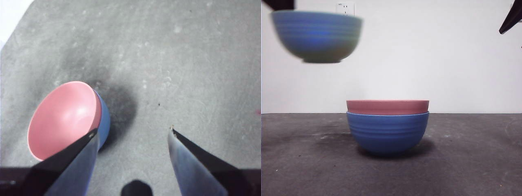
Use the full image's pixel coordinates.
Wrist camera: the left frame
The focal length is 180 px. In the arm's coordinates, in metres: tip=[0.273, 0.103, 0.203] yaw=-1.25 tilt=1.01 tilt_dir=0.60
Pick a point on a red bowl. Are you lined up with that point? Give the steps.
Red bowl: at (63, 119)
Where the gripper would land, going straight down: (182, 178)
Error right in the picture ≈ -0.226 m
Error up in the picture ≈ 0.123 m
Picture right, in the arm's axes = (cos(yaw), sin(yaw)) = (cos(-1.25), sin(-1.25)) = (0.315, -0.949)
Picture up, in the arm's axes = (-sin(yaw), cos(yaw)) = (0.949, 0.315)
Move = error right × picture right + error up × picture up = -0.226 × (0.315, -0.949) + 0.123 × (0.949, 0.315) = (0.046, 0.253) m
Goal = tip + move = (0.273, 0.103) + (0.046, 0.253) = (0.319, 0.356) m
Length of the move = √(0.046² + 0.253²) = 0.257 m
Lined up (within 0.02 m)? 0.257 ≥ 0.02, so no
